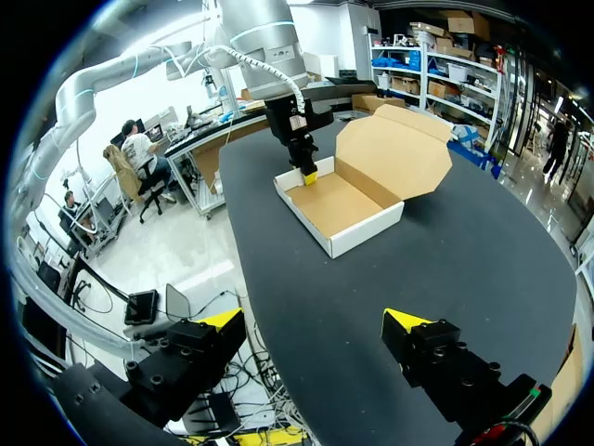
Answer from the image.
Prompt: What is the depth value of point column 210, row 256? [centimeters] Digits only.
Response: 126.0

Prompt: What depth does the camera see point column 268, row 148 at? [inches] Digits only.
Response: 23.0

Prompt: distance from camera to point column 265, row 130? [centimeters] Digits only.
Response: 74.1

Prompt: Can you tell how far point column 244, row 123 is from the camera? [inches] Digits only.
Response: 47.3

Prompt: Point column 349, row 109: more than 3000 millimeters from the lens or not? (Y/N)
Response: N

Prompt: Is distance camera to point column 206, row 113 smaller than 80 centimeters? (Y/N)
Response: N

